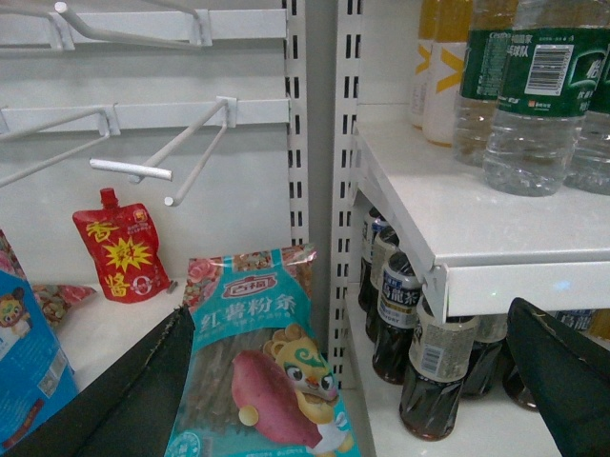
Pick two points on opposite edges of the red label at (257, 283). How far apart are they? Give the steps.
Actual size ≈ 7.4 cm
Edges: (224, 292), (276, 279)
Apparent size = sqrt((276 - 224)^2 + (292 - 279)^2) = 54 px
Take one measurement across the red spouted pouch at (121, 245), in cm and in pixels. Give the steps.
Actual size ≈ 9.1 cm
Edges: (93, 257), (155, 231)
Apparent size = sqrt((155 - 93)^2 + (257 - 231)^2) = 67 px
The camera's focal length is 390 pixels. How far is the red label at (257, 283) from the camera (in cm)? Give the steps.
Depth = focal length * actual size / apparent size = 390 * 7.4 / 54 = 53.4 cm
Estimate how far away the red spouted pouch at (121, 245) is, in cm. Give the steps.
Depth = focal length * actual size / apparent size = 390 * 9.1 / 67 = 53.0 cm
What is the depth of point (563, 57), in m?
0.250
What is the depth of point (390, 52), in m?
0.494
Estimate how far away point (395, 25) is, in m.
0.478
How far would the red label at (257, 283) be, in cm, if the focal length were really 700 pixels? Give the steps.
Depth = focal length * actual size / apparent size = 700 * 7.4 / 54 = 95.9 cm
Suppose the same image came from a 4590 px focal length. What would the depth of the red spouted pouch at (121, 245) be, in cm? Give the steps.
Depth = focal length * actual size / apparent size = 4590 * 9.1 / 67 = 623.4 cm
